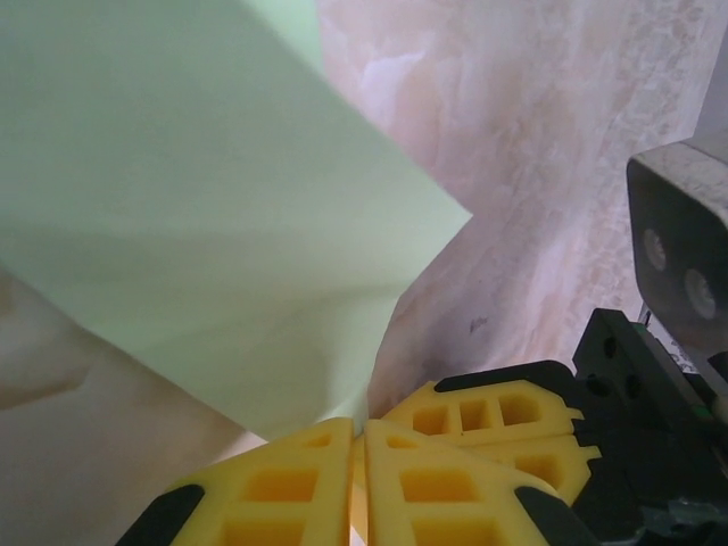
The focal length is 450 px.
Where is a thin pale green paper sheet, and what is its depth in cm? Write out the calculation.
Location: (200, 204)
Edges: (102, 336), (285, 46)
Size in the image = √((285 - 102)² + (336 - 46)²) = 343 px
True size ≈ 5.5 cm
Depth = focal length · true size / size in the image = 450 · 5.5 / 343 = 7.2 cm
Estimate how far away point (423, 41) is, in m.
0.10
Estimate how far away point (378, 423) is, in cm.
8.6
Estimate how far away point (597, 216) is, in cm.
25.9
